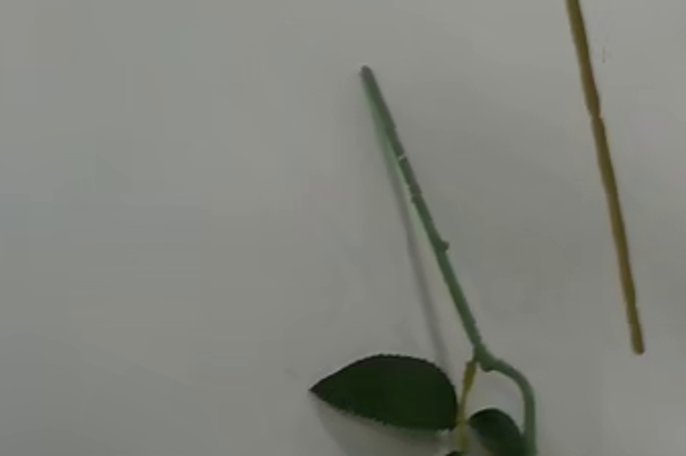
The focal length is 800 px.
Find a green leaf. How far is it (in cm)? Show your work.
Position in the image: (383, 389)
Edges: (329, 377), (457, 403)
Apparent size = sqrt((457 - 329)^2 + (403 - 377)^2) = 131 px
True size ≈ 5.1 cm
Depth = focal length * true size / apparent size = 800 * 5.1 / 131 = 31.1 cm
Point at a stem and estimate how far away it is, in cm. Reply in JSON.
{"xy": [377, 100], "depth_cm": 43.8}
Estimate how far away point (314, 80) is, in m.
0.44
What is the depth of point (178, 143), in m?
0.38
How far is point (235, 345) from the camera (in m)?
0.32
